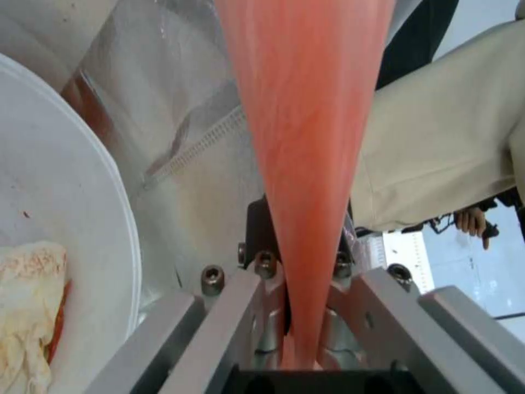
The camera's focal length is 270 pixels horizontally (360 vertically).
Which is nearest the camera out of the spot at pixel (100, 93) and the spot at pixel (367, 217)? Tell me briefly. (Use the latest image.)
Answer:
The spot at pixel (100, 93) is closest.
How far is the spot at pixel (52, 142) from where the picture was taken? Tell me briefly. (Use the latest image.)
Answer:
Looks like 23.3 centimetres.
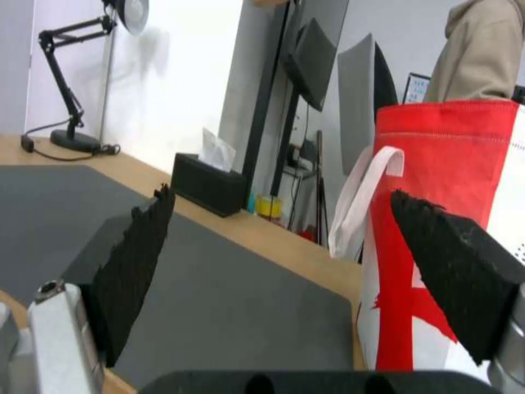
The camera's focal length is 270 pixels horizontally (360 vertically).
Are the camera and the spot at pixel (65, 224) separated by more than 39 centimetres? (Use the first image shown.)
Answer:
no
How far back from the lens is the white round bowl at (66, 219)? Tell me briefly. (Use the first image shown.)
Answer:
Looks like 25.6 centimetres.
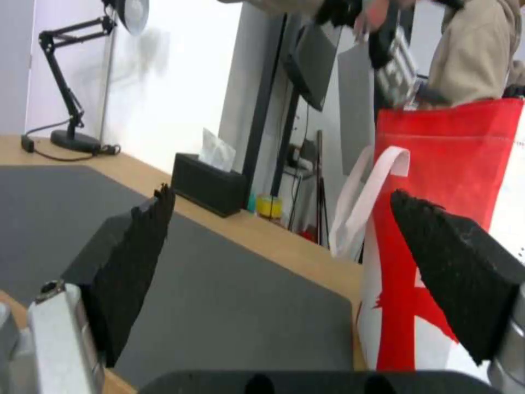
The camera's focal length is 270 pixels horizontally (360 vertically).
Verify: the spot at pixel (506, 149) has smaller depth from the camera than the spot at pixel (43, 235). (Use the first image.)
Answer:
no
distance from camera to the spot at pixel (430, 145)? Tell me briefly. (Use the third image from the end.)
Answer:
Roughly 68.5 centimetres.
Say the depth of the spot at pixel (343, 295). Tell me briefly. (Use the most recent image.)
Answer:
About 59.2 centimetres.
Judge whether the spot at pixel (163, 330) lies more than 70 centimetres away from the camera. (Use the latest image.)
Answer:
no
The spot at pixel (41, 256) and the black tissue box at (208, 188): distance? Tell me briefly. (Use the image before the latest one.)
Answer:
approx 44.8 centimetres
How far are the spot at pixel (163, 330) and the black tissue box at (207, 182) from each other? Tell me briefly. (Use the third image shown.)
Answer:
Straight line: 47.4 centimetres.
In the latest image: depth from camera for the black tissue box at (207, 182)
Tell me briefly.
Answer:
Close to 79.1 centimetres.
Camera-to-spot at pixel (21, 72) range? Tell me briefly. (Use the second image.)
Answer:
The camera is 116.5 centimetres from the spot at pixel (21, 72).
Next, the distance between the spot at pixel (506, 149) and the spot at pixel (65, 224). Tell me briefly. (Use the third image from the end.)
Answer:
84.8 centimetres
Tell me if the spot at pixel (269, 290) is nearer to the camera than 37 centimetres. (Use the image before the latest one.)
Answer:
no
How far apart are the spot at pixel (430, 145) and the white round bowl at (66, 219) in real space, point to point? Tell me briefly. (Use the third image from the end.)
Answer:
The distance is about 77.3 centimetres.
